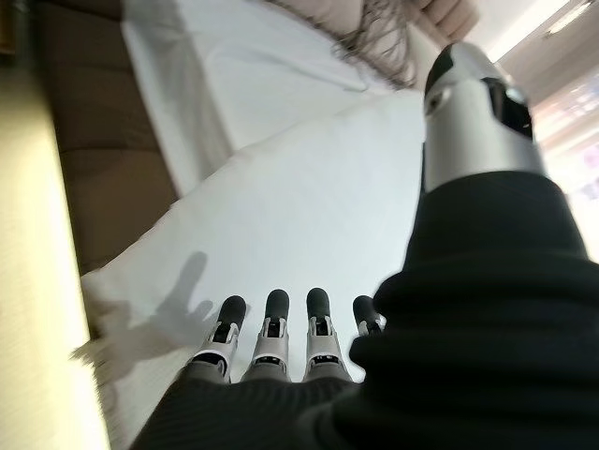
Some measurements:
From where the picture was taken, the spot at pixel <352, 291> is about 31 centimetres away.
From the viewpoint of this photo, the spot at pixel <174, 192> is 49 centimetres away.
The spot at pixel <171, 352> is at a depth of 31 centimetres.
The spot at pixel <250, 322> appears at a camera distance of 28 centimetres.
